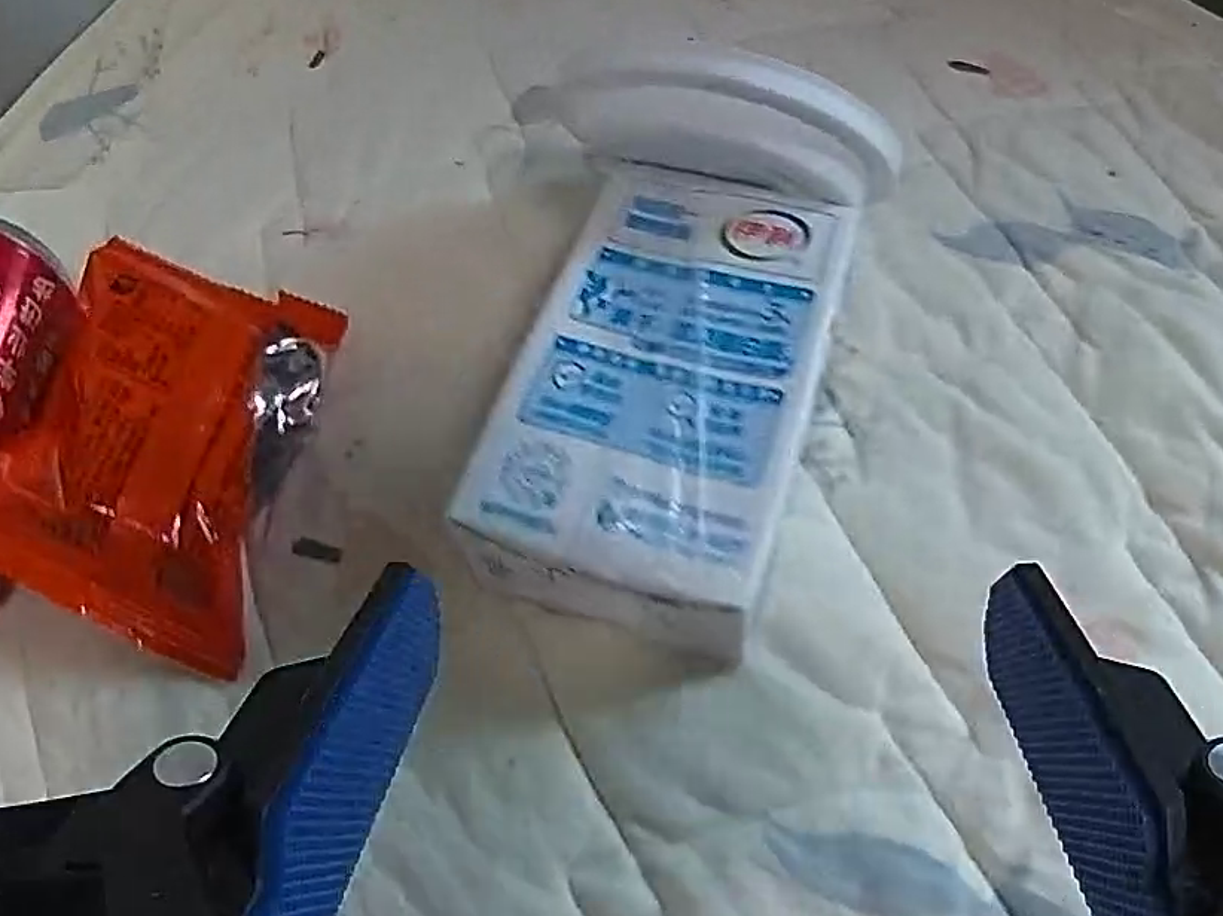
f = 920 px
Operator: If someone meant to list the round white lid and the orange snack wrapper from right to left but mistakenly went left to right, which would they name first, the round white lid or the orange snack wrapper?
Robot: the orange snack wrapper
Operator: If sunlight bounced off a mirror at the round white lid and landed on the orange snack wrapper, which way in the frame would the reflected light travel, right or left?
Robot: left
